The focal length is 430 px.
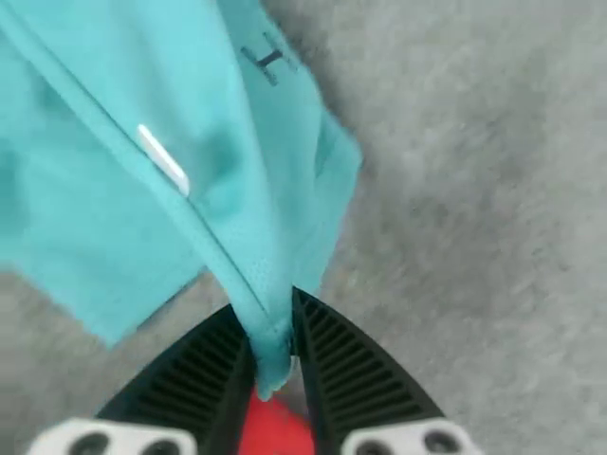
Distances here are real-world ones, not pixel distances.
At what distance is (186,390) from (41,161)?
0.472 feet

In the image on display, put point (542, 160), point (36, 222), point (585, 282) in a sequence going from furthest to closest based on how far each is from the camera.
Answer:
point (585, 282), point (542, 160), point (36, 222)

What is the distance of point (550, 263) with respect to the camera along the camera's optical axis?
267 mm

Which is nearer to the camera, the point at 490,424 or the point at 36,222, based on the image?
the point at 36,222

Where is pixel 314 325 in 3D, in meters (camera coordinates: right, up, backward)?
(0.001, -0.026, -0.116)

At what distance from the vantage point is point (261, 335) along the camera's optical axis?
0.388 ft

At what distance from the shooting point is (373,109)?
0.708 feet

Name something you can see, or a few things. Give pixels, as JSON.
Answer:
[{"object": "small white label", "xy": [162, 159]}]

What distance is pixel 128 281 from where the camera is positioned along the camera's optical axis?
20.1 cm

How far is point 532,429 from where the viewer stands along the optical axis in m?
0.304

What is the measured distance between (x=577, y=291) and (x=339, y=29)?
22.1 centimetres

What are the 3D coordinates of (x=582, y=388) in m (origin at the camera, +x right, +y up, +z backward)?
(0.192, -0.114, -0.304)

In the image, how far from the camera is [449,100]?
224 mm

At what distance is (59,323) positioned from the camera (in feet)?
0.690

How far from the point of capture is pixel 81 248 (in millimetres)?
194

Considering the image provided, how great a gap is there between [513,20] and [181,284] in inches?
8.43

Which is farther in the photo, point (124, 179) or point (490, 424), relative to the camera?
point (490, 424)

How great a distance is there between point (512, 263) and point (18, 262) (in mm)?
263
